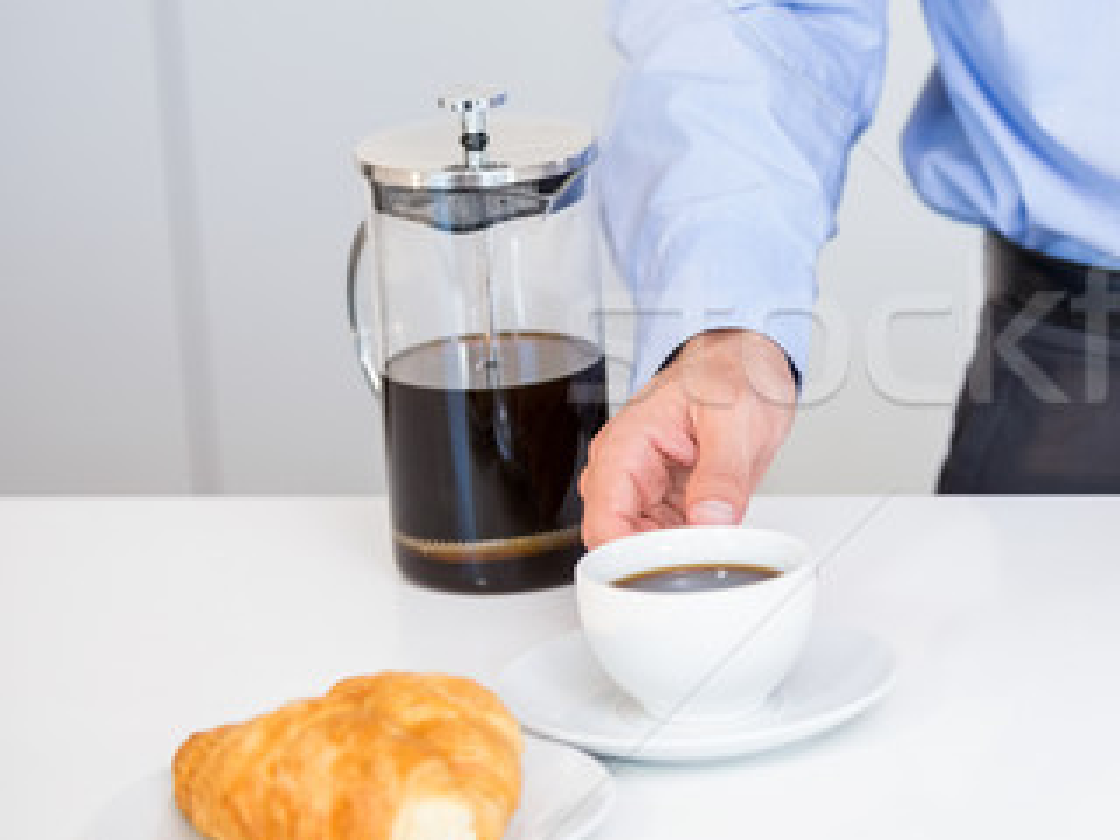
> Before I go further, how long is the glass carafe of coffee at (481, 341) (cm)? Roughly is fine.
I'd guess 21 cm.
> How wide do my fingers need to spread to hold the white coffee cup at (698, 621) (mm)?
The white coffee cup at (698, 621): about 84 mm.
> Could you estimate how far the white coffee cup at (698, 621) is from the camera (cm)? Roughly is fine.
Around 124 cm.
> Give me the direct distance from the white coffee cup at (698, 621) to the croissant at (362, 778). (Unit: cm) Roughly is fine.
That's roughly 16 cm.
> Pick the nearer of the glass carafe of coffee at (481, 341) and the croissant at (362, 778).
It's the croissant.
